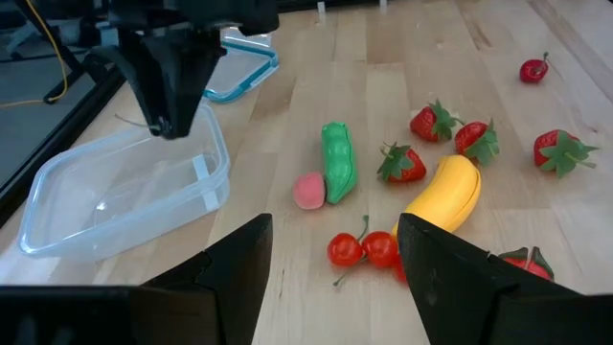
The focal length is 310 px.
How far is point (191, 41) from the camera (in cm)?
22.2
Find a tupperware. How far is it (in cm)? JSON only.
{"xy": [125, 200], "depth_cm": 31.9}
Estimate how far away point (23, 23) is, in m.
2.879
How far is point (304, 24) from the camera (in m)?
0.522
